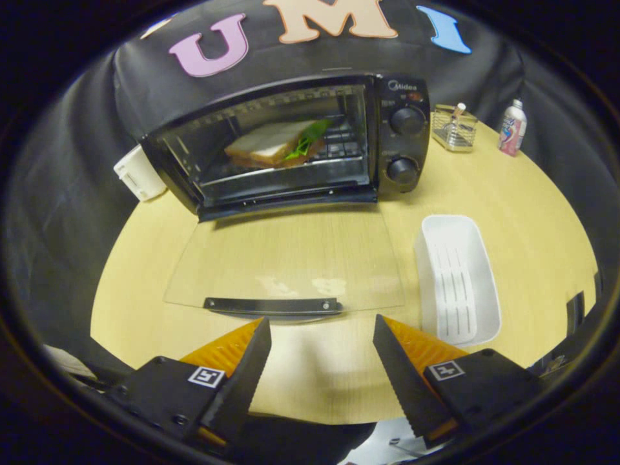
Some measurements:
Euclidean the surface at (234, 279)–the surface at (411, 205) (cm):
27.1
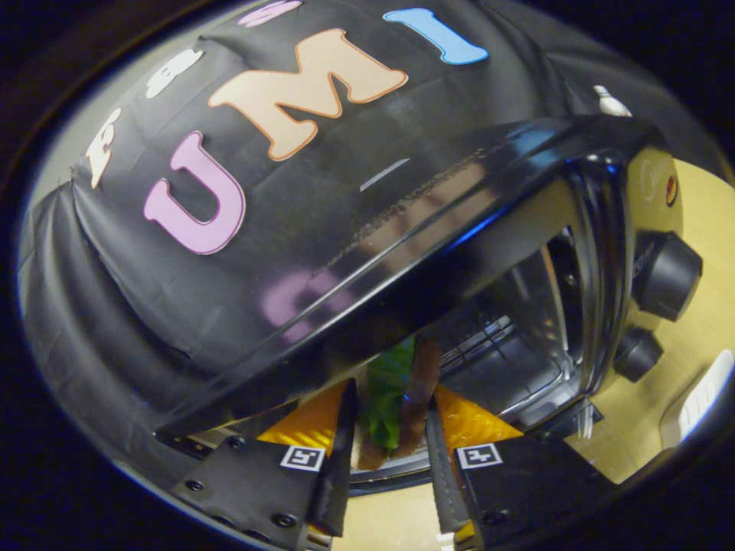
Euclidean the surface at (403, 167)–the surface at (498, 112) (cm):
29.5
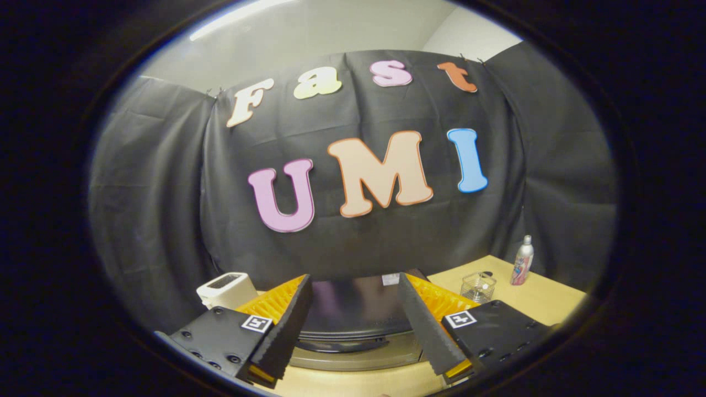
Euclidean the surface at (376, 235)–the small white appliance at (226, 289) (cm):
57.0
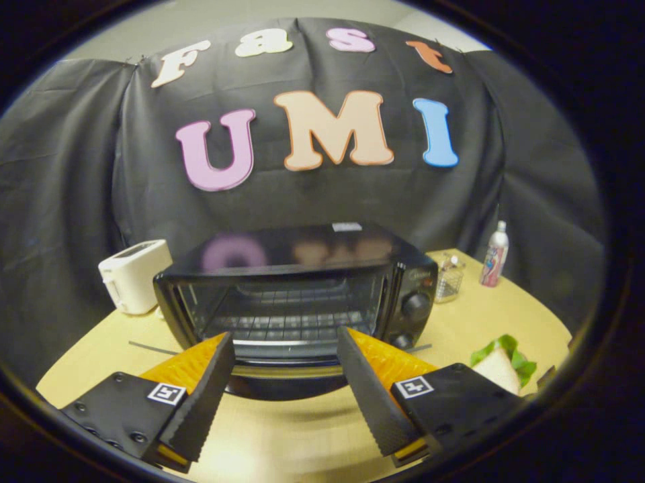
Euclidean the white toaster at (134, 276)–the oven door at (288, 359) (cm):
40.8
